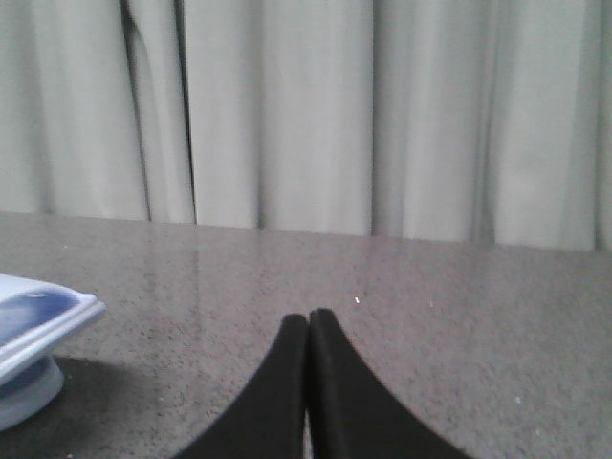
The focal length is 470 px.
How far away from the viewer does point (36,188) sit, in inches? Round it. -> Estimated at 29 in.
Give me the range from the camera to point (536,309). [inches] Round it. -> Depth: 18 in.
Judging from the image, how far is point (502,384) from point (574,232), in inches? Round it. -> My estimate is 14 in.
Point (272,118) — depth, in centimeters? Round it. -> The depth is 67 cm.
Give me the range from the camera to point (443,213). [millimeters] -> Point (443,213) sits about 640 mm away.
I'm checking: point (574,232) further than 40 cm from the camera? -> yes
